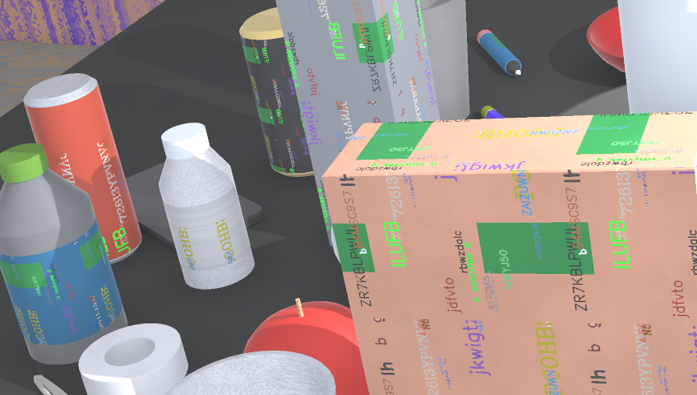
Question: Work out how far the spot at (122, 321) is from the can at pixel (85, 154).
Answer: approximately 13.1 centimetres

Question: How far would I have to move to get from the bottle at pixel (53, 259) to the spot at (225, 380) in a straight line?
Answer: approximately 21.2 centimetres

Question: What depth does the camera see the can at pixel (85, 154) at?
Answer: approximately 95.2 centimetres

